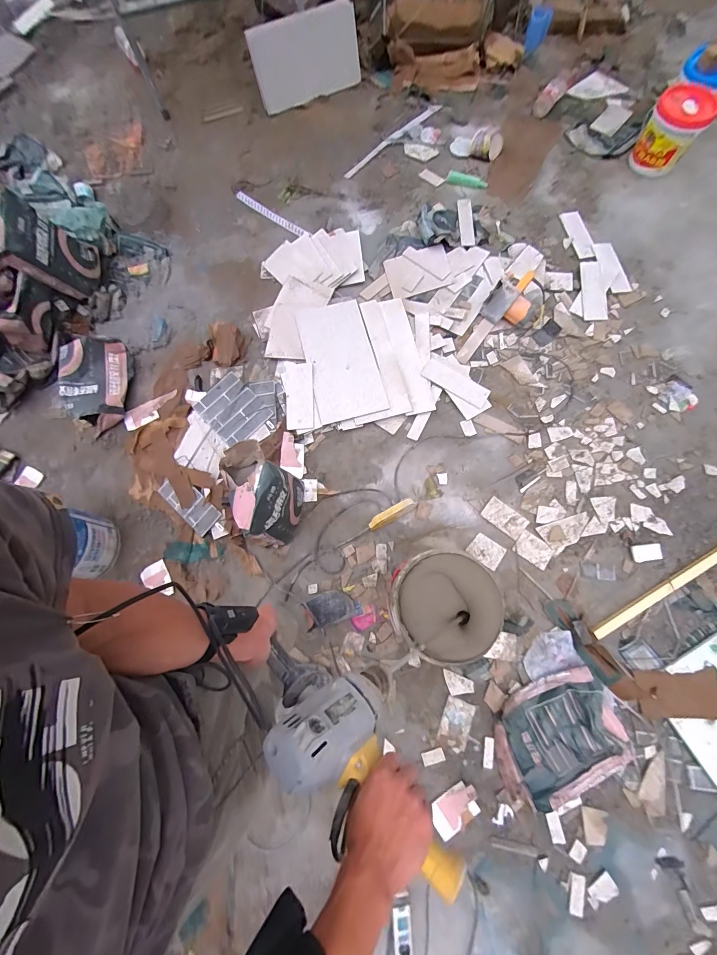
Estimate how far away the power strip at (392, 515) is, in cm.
141.6
